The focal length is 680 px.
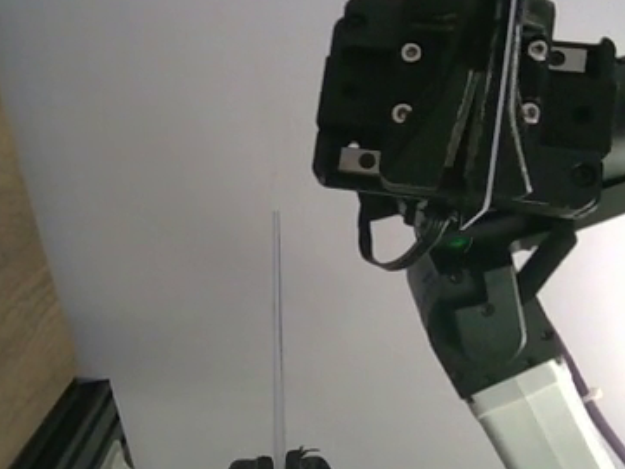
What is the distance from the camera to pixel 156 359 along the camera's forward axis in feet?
2.46

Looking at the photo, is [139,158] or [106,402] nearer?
[139,158]

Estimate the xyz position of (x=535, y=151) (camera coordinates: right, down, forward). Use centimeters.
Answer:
(7.4, -2.7, 22.9)

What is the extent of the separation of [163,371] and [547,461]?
1.590 ft

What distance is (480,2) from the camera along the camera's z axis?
0.573 ft

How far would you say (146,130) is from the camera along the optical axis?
68.5 cm

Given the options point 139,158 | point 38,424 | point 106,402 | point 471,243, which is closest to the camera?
point 471,243

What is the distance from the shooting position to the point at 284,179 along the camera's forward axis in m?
0.70

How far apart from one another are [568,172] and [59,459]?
537 millimetres

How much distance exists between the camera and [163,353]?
74.8cm

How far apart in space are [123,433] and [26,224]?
28.6cm

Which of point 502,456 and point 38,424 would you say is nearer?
point 502,456

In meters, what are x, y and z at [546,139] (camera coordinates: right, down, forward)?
(0.083, -0.034, 0.248)

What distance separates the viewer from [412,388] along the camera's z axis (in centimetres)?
75.9

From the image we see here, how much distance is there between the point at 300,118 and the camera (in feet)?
2.25

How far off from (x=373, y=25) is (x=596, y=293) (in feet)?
1.88

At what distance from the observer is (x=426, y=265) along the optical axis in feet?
1.14
